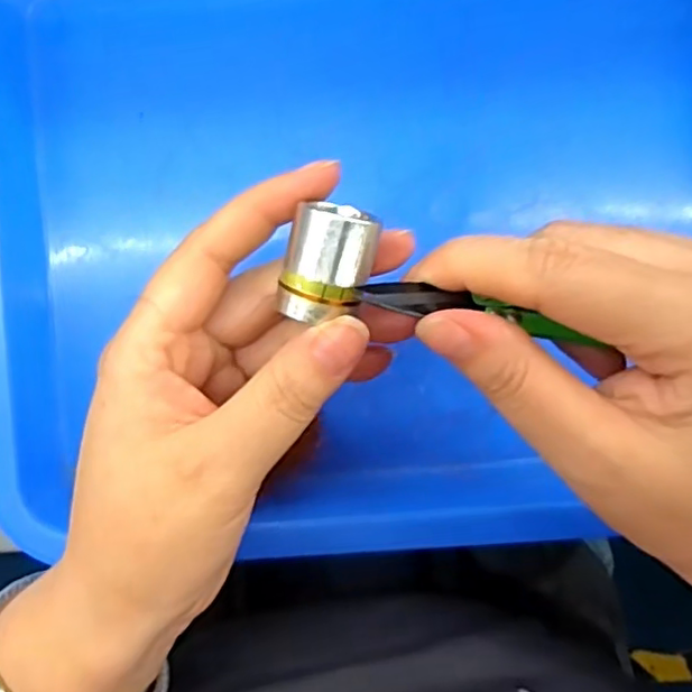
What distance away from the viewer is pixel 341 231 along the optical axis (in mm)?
177

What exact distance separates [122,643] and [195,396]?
0.07m

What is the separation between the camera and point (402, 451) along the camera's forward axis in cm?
29.2

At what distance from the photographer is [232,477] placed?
0.17 metres

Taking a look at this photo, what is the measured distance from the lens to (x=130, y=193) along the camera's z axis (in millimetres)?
274

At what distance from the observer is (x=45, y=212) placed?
265mm

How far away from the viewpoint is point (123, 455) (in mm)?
175

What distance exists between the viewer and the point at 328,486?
28.5 centimetres

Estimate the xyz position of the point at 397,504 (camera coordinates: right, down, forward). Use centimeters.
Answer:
(1.8, 6.3, 28.8)

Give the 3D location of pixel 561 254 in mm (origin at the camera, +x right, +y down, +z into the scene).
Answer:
(50, -23, 175)

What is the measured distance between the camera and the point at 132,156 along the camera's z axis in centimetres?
27.2

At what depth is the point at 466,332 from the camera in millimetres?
178

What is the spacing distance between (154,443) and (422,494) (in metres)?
0.14

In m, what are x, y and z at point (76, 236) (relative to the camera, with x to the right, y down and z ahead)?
(-0.115, -0.047, 0.269)

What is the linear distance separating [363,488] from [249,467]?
4.80 inches
